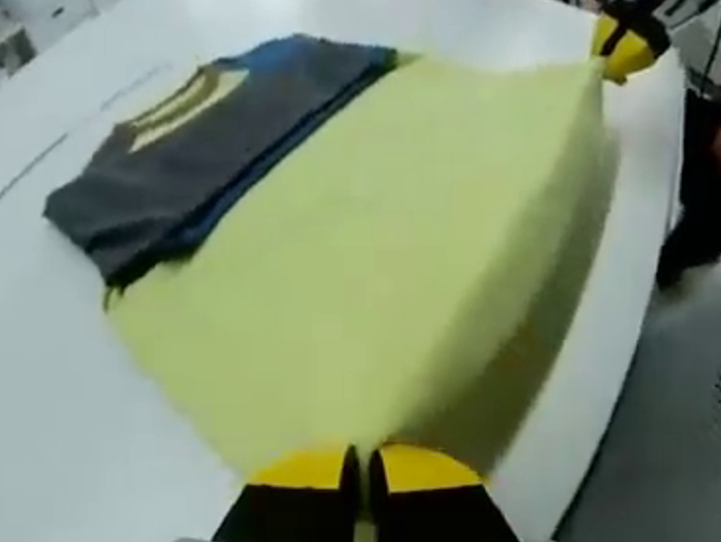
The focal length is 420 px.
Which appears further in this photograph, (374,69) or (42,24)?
(42,24)

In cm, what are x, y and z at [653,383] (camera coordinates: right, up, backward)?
(16.1, -6.3, -18.2)

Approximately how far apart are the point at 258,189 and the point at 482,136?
0.531ft

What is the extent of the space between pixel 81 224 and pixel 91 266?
5.0cm

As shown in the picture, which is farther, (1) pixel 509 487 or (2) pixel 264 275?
(2) pixel 264 275

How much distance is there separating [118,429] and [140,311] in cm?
7.4

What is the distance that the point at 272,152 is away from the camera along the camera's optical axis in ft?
0.979

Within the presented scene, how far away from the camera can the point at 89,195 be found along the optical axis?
29.8 cm

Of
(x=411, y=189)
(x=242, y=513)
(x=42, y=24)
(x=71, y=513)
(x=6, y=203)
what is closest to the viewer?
(x=242, y=513)

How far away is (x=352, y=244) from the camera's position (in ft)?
0.772

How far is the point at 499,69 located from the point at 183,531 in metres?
0.439

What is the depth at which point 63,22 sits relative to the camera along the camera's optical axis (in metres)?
1.476

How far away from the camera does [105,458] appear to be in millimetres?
180

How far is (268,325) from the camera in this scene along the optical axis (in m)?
0.210

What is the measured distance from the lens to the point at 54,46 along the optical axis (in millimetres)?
681

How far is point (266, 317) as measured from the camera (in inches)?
8.37

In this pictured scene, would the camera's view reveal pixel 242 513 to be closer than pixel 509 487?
Yes

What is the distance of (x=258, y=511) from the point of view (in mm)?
76

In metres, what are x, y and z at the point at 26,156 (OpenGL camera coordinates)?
(-0.412, 0.140, -0.377)

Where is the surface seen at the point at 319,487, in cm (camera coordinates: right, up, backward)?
(-0.9, -4.9, -8.5)

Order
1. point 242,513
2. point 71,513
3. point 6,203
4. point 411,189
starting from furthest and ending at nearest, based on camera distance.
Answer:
point 6,203 > point 411,189 > point 71,513 > point 242,513

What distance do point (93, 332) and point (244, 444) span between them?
133 millimetres

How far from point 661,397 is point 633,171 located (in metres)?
0.185
